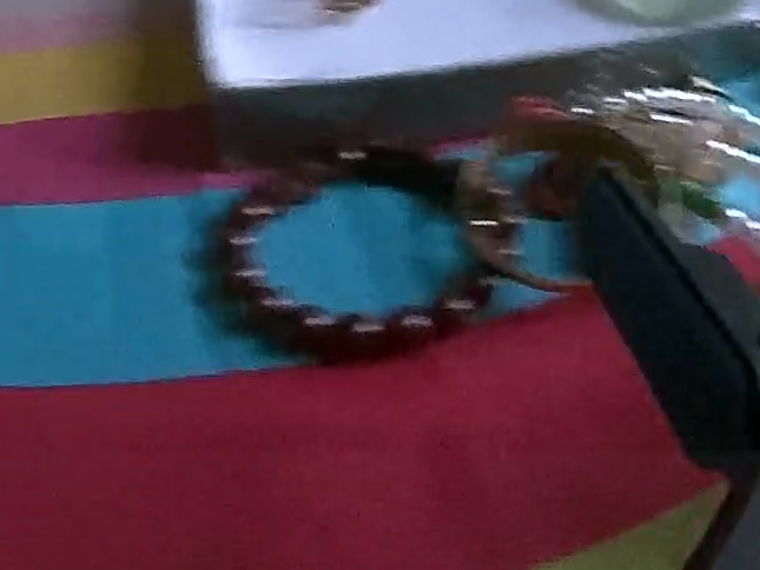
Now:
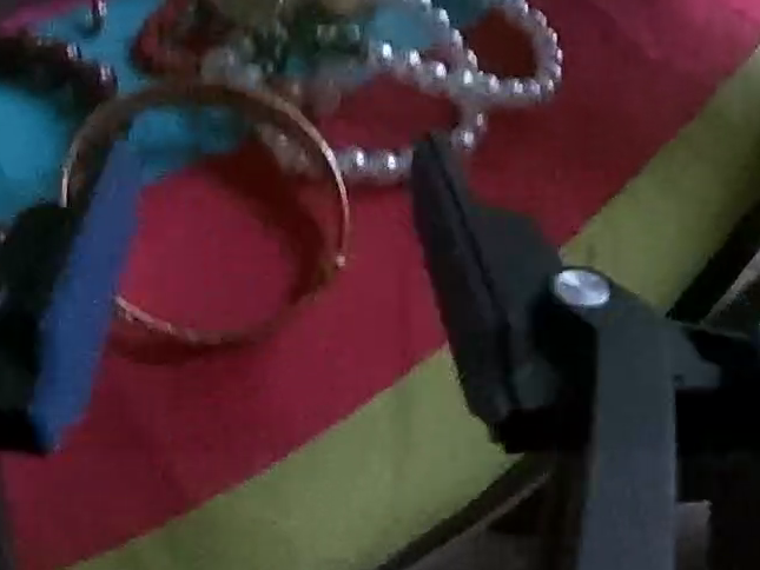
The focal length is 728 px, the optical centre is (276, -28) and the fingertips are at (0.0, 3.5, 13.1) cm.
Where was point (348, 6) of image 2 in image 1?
[703, 173]
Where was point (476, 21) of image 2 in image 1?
out of view
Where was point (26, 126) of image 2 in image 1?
[421, 239]
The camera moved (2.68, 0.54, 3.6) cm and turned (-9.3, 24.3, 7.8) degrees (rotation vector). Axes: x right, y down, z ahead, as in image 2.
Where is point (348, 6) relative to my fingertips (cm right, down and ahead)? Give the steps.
Same point in image 1: (703, 173)
Lens distortion: too large to triangulate
Depth ≈ 19.2 cm
Right of the camera = (x − centre x) × depth ÷ focal length = (348 − 276) × 19.2 ÷ 728 = 1.9 cm
Down from the camera = (y − centre y) × depth ÷ focal length = (6 − (-28)) × 19.2 ÷ 728 = 0.9 cm
From the fingertips = (right, down, depth) − fingertips = (1.9, 0.9, 19.2) − (0.0, 3.5, 13.1) = (1.9, -2.6, 6.1) cm
Is that point where the fingertips would close? no
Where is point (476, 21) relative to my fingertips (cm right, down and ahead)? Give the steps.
Same point in image 1: out of view, so can't triangulate
Depth ≈ 21.4 cm
Right of the camera = (x − centre x) × depth ÷ focal length = (476 − 276) × 21.4 ÷ 728 = 5.9 cm
Down from the camera = (y − centre y) × depth ÷ focal length = (21 − (-28)) × 21.4 ÷ 728 = 1.4 cm
From the fingertips = (right, down, depth) − fingertips = (5.9, 1.4, 21.4) − (0.0, 3.5, 13.1) = (5.9, -2.1, 8.3) cm
Is that point where the fingertips would close? no
